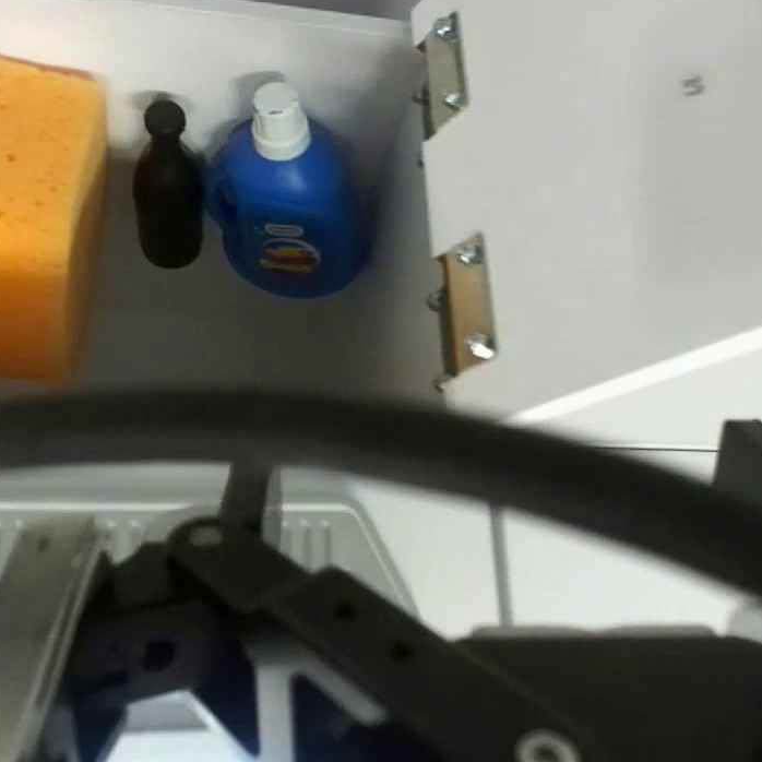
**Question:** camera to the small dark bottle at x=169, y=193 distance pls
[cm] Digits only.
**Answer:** 37.3

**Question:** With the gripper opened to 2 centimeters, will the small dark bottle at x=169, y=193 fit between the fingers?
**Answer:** no

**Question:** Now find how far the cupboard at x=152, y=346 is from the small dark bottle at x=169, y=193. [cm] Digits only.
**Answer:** 8.8

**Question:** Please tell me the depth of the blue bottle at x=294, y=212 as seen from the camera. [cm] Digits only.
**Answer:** 36.2

